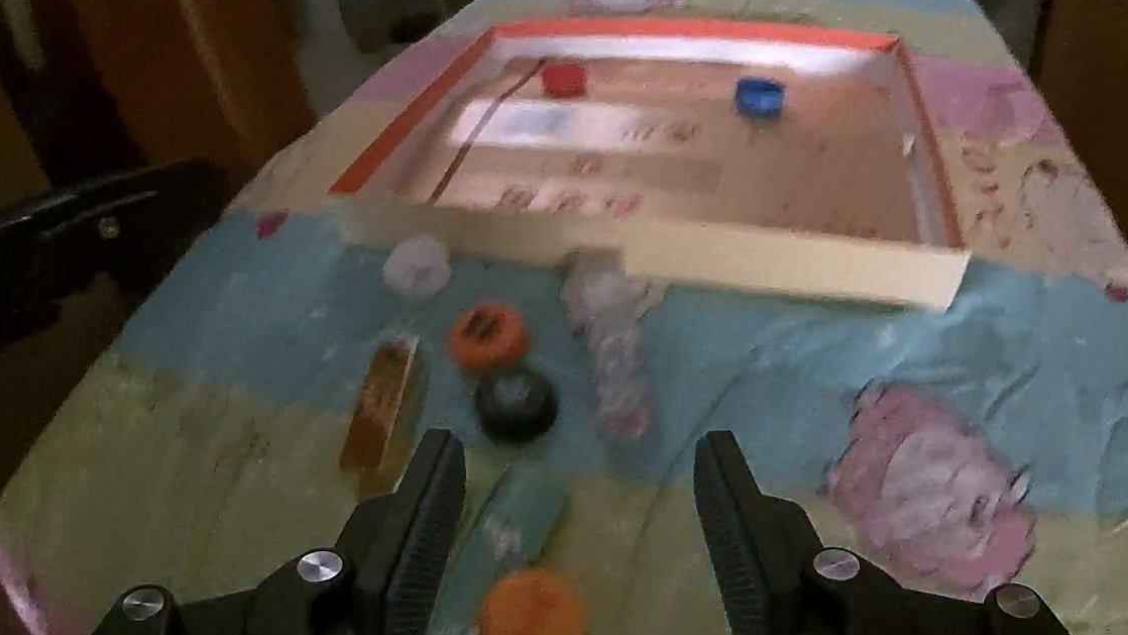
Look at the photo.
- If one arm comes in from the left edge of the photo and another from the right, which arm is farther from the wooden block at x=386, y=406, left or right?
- right
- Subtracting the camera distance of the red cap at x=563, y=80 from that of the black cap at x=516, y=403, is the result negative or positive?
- negative
